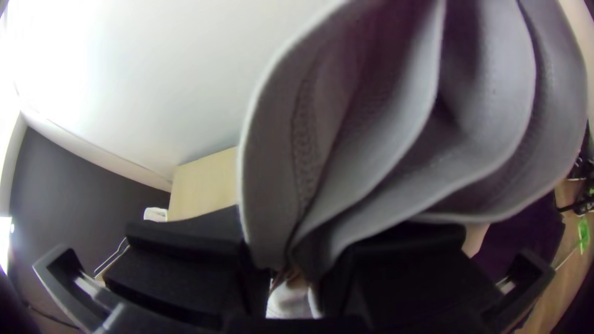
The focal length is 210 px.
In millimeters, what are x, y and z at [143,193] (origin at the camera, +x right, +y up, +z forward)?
(-1370, -464, 1483)

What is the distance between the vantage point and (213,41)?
1.315 feet

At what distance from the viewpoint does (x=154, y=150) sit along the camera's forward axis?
2.876 feet

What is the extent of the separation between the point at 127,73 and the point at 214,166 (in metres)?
0.47

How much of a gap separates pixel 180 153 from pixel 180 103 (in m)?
0.40

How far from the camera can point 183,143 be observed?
0.81m

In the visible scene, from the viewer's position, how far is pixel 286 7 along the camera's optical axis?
0.34m

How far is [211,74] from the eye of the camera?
1.601 feet

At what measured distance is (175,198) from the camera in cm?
88.4

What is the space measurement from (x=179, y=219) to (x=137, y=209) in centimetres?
106.9

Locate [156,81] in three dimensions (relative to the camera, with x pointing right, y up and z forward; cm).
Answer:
(-40.1, 17.0, 48.9)

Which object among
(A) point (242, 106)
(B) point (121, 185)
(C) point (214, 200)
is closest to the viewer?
(A) point (242, 106)

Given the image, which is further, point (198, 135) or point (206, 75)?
point (198, 135)

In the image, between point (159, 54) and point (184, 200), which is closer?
point (159, 54)

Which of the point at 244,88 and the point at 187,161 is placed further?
the point at 187,161

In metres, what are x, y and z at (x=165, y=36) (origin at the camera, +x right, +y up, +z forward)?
(-0.296, 0.236, 0.366)

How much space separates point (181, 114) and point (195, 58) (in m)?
0.27

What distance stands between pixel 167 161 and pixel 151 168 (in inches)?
10.56

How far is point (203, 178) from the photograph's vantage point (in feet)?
2.58

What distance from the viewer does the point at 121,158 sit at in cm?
101.1

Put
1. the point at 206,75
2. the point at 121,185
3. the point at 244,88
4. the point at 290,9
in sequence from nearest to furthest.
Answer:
the point at 290,9
the point at 206,75
the point at 244,88
the point at 121,185

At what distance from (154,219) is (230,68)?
1.20 metres

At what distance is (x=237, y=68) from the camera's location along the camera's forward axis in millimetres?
475
